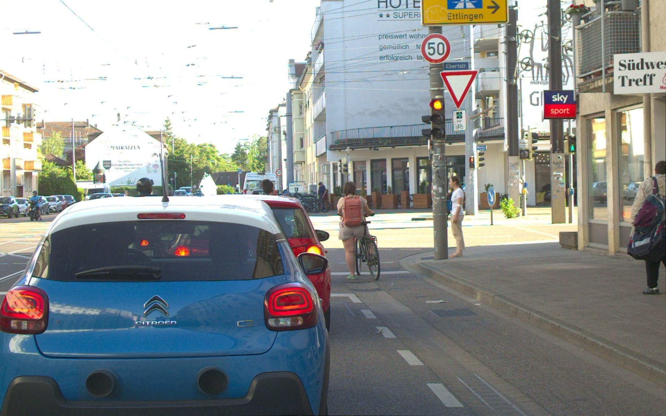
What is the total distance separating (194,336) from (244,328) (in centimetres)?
25

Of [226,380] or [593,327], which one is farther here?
[593,327]

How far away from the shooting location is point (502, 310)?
14880 mm

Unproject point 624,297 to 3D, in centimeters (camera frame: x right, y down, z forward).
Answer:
(355, 112, 1436)

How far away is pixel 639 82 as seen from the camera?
17717 millimetres

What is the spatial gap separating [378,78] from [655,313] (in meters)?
61.9

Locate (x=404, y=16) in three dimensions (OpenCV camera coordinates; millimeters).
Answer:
(4584, -11606, 74014)

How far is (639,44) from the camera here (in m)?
19.0

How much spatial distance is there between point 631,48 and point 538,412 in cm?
1189

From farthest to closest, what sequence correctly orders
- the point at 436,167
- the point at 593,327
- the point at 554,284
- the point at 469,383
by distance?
the point at 436,167, the point at 554,284, the point at 593,327, the point at 469,383

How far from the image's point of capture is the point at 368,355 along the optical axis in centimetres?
1113

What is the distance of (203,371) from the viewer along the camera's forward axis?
18.2ft

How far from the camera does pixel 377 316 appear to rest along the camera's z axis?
14.6 meters

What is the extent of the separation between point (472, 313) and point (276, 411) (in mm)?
9223

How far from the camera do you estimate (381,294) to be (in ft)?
59.0

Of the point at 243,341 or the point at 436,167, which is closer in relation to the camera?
the point at 243,341

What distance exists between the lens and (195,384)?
5.49 meters

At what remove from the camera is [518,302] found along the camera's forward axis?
14.3 m

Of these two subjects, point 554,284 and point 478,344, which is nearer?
point 478,344

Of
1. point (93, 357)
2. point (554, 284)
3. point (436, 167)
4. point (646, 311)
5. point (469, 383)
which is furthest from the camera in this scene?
point (436, 167)

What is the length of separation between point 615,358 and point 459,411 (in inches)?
95.7

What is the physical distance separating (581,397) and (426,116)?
217 ft

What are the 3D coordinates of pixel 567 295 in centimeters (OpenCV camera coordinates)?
(297, 115, 1491)
